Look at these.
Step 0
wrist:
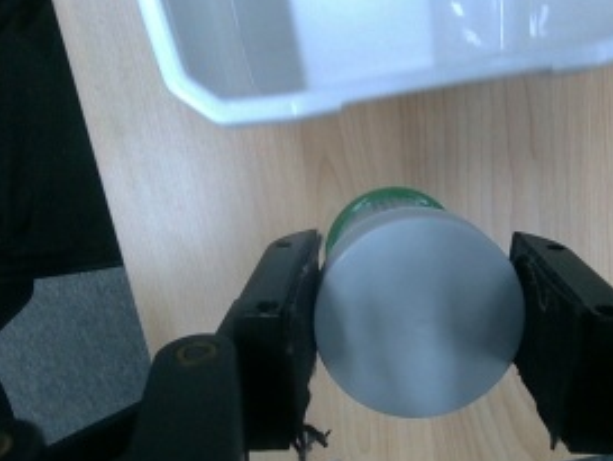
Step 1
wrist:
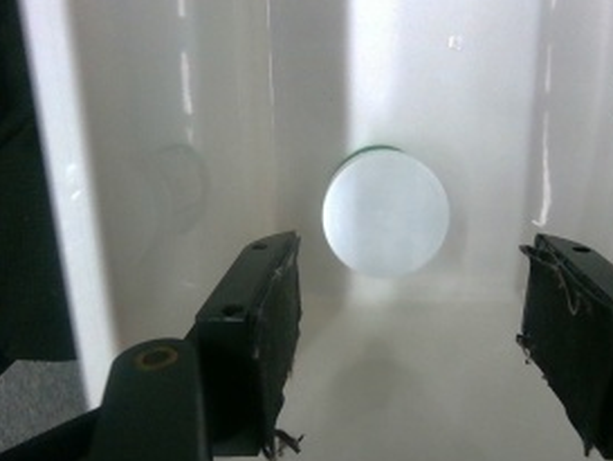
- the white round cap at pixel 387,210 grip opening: 1.5 inches
